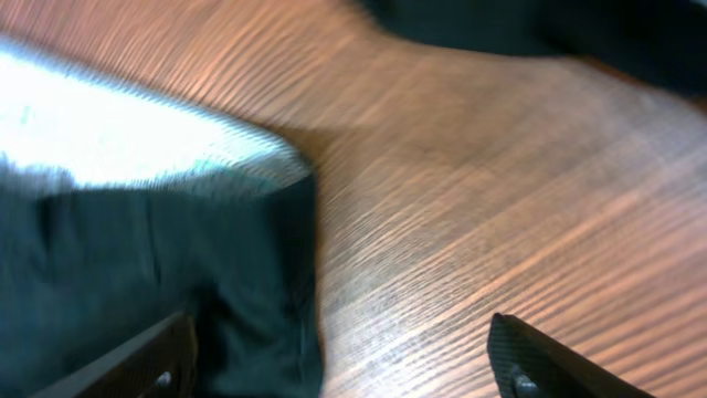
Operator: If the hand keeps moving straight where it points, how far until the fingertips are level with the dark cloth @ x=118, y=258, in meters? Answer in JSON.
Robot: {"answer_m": 0.092}
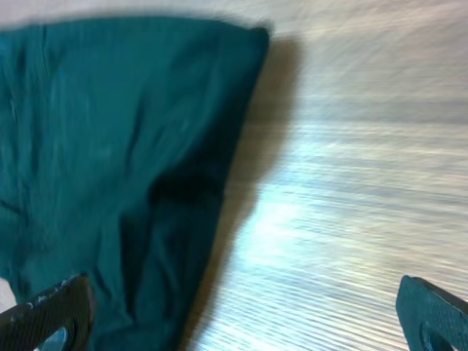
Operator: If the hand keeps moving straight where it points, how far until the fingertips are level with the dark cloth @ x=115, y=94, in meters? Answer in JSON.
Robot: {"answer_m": 0.143}
